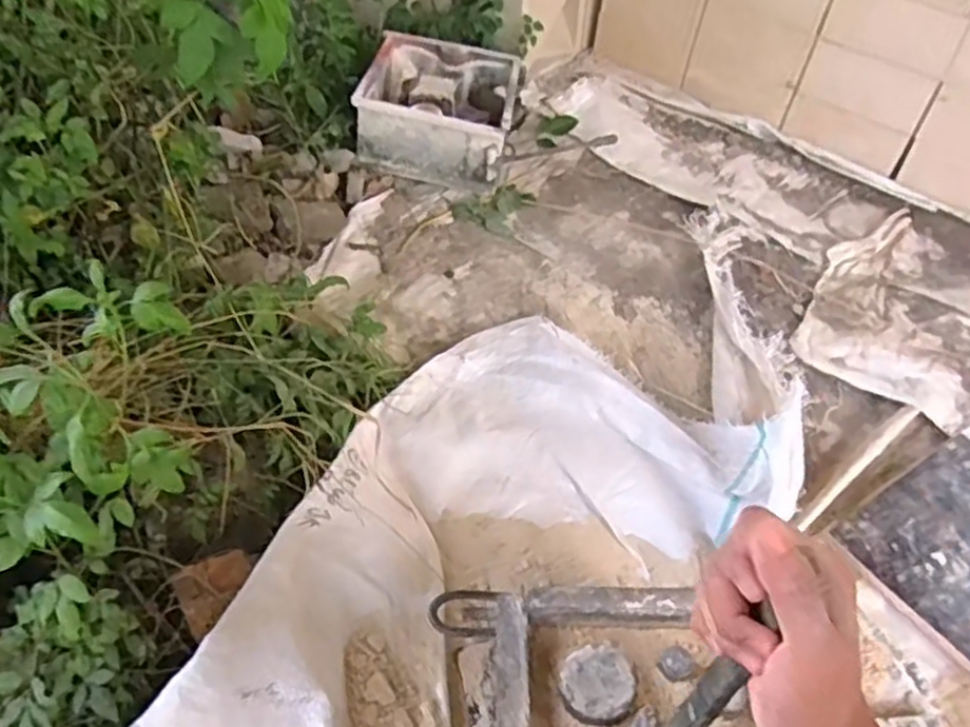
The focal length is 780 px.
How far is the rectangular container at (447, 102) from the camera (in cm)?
128.0
